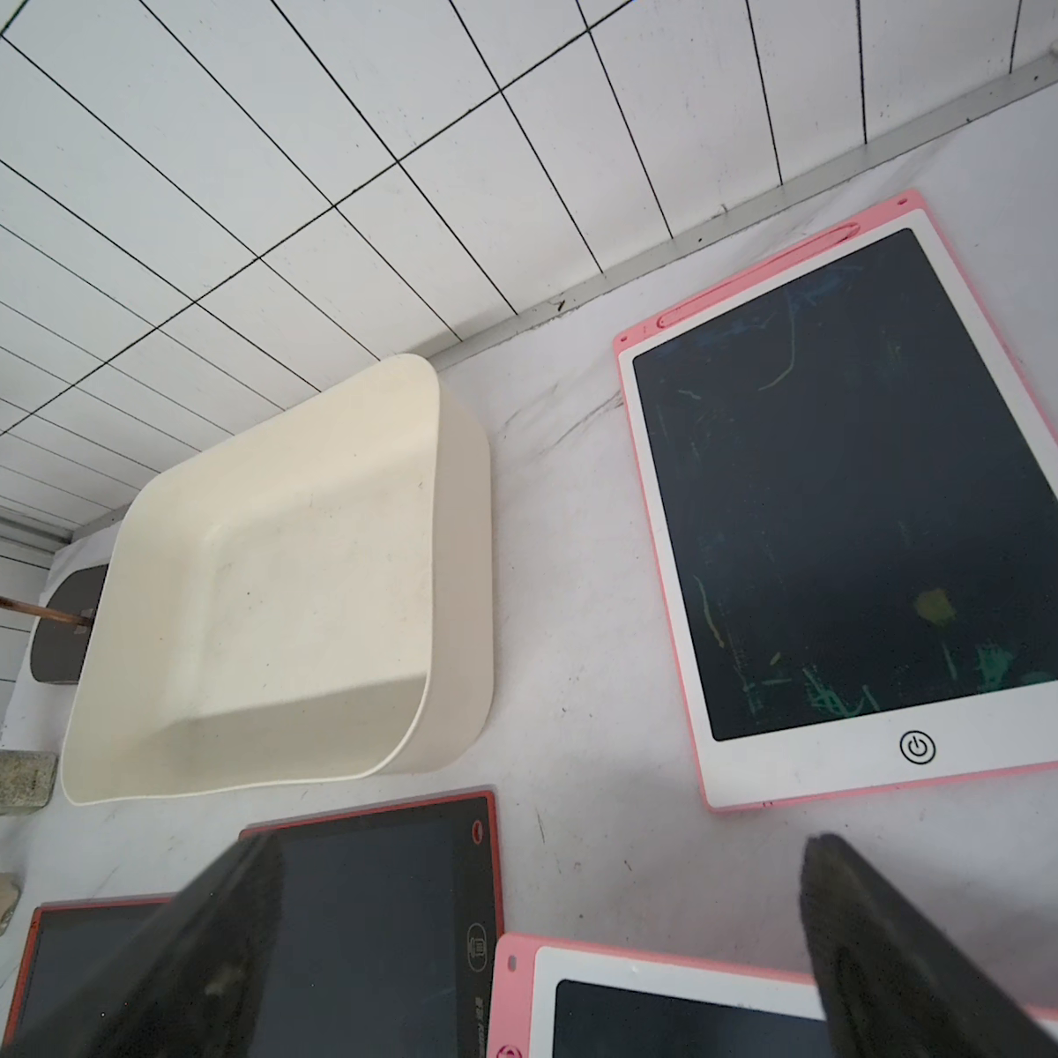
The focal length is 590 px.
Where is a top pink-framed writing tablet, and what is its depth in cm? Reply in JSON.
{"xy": [912, 619], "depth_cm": 26.9}
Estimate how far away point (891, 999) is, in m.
0.075
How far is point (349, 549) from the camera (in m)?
0.470
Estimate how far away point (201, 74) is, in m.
0.332
